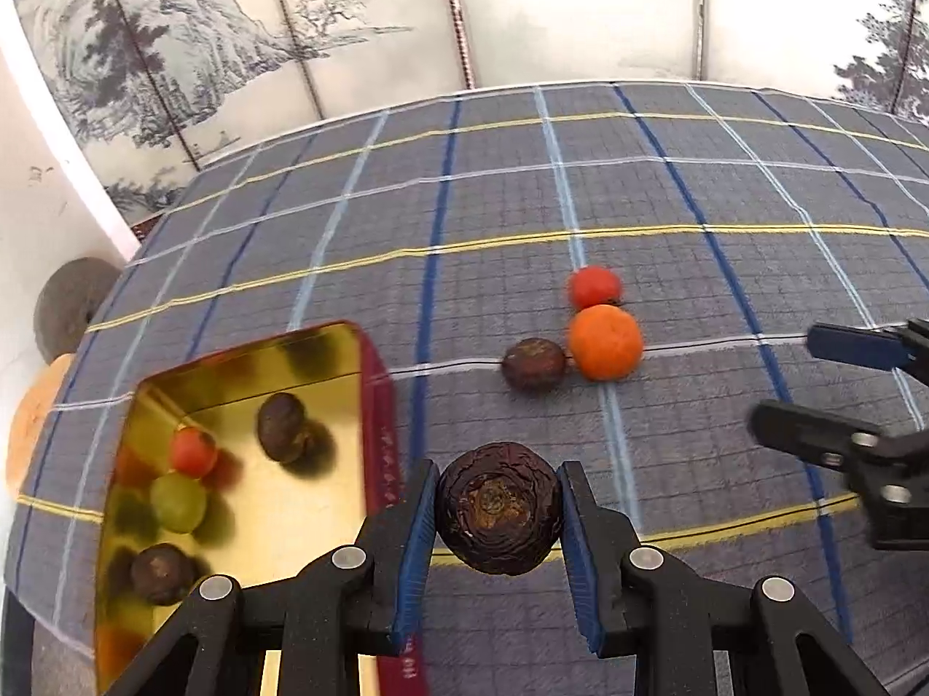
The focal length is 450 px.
Where should a robot be, right or left of the red tomato at pixel (194,449), to push it away from the side edge of the picture it's nearest? Format: JSON
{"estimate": "left"}

When the dark wrinkled fruit at pixel (498,499) is pulled away from the red tomato at pixel (194,449), which side of the dark wrinkled fruit at pixel (498,499) goes first, left or right? Format: JSON
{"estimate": "right"}

If the dark wrinkled fruit at pixel (498,499) were moved to exactly where the red tomato at pixel (194,449) is, would it look smaller in the photo? Format: JSON
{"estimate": "yes"}

If this picture were rotated 90 degrees counterclockwise, which of the orange at pixel (603,338) or the dark wrinkled fruit at pixel (498,499) would be further left? Format: JSON
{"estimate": "the orange"}

If a sensor reports each object's distance from the lens in meters, which reading would be higher, the dark wrinkled fruit at pixel (498,499) or the orange at pixel (603,338)? Format: JSON
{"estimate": "the orange"}

